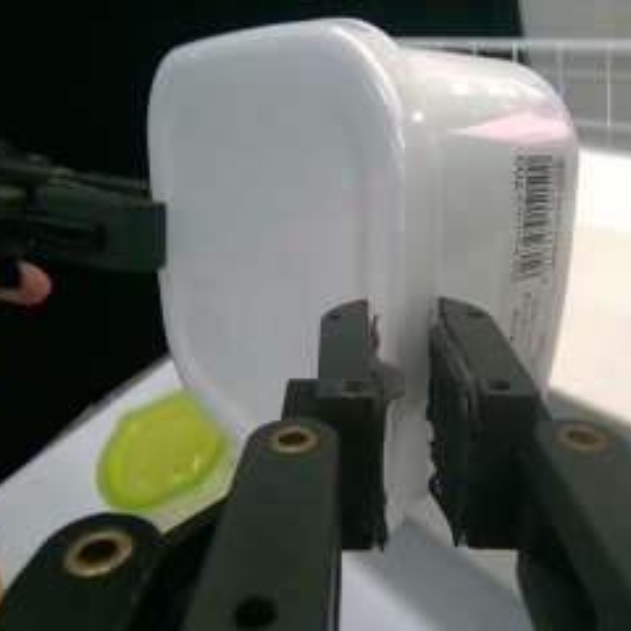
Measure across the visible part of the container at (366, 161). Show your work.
True span ≈ 13.1 cm
Opposite edges: (170, 248), (564, 295)
Apparent span = √((564 − 170)² + (295 − 248)²) = 397 px
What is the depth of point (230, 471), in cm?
45.3
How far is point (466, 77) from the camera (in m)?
0.124
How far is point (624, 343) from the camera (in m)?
0.190
